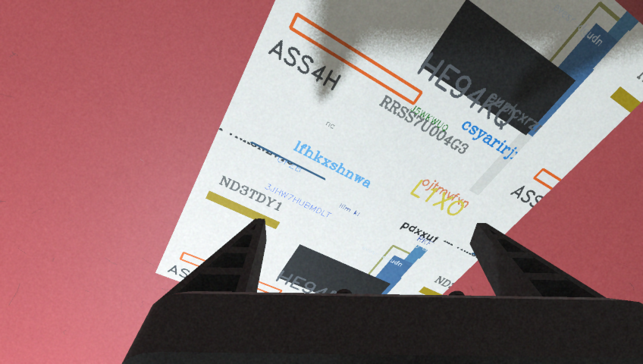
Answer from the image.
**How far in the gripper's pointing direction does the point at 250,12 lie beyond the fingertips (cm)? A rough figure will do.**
7

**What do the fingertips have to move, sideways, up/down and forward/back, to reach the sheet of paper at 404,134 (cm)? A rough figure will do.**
right by 3, up by 2 and forward by 7

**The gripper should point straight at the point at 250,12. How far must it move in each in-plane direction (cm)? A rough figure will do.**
left by 6 and up by 9

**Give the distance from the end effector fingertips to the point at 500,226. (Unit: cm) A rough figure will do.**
13

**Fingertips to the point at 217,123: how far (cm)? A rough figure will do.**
11

